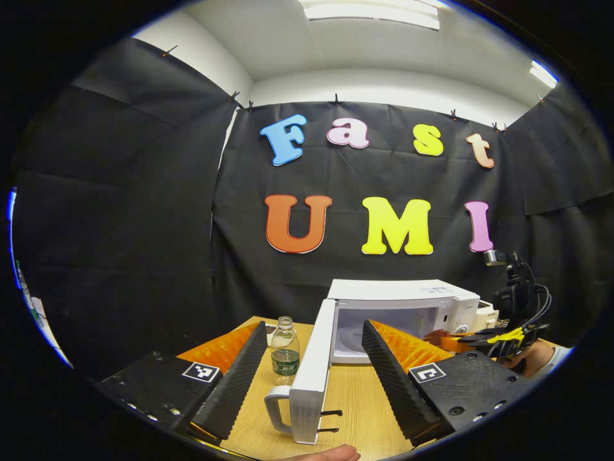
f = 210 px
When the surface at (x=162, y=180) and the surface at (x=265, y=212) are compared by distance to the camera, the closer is the surface at (x=162, y=180).
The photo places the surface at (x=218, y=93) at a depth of 808 mm.
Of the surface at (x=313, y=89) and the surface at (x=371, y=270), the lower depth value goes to the surface at (x=371, y=270).
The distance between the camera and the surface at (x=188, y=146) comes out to 738 mm.
